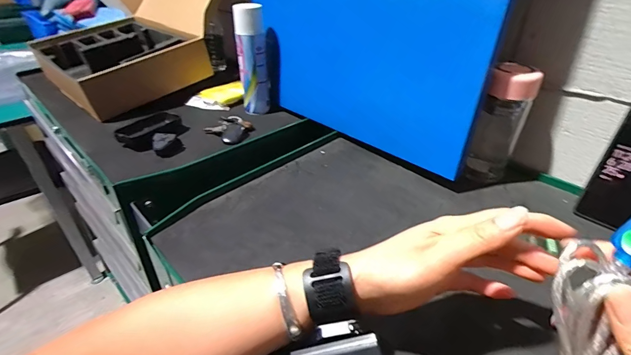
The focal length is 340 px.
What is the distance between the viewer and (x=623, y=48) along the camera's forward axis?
1.302ft

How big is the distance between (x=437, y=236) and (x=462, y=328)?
0.124 meters

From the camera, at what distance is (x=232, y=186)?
473 millimetres

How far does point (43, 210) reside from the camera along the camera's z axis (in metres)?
2.096

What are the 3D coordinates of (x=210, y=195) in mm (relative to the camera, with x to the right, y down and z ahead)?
(-140, 24, 454)

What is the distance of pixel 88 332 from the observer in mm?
268

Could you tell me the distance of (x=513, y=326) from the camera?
1.020 ft

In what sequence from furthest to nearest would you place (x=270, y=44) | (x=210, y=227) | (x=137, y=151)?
(x=270, y=44), (x=137, y=151), (x=210, y=227)

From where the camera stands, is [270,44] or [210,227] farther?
[270,44]

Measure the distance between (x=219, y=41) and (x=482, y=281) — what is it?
0.848 metres

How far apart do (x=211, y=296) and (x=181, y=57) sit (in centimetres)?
65.6

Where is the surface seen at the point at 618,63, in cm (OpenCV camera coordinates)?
(36.0, -13.6, 40.4)

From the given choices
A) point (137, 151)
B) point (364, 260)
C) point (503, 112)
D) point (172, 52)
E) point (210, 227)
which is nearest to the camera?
point (364, 260)

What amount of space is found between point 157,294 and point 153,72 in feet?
1.989

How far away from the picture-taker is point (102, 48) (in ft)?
3.024

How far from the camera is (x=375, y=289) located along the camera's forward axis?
23.9cm

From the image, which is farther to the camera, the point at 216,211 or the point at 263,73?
the point at 263,73

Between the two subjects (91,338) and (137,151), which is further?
(137,151)

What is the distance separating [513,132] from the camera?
46.0cm

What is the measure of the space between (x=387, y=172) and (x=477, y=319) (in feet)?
0.860

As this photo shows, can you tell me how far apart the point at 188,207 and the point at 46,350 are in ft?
0.650

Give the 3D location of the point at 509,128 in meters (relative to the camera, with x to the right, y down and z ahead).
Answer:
(0.268, -0.067, 0.469)

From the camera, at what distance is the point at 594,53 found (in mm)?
417
